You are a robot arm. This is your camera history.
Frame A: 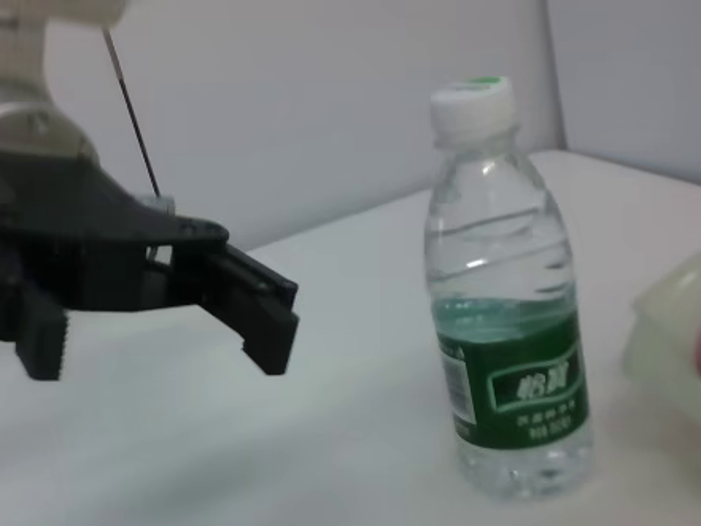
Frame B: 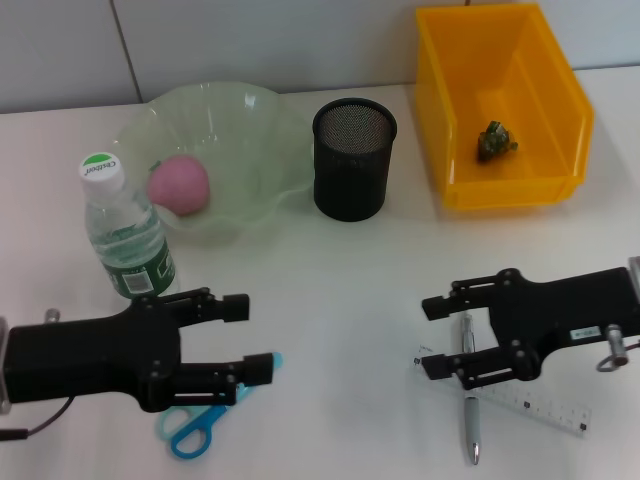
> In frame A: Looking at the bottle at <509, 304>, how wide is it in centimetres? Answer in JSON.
{"answer_cm": 5.7}
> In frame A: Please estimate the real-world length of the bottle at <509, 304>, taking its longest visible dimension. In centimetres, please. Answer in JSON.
{"answer_cm": 17.5}
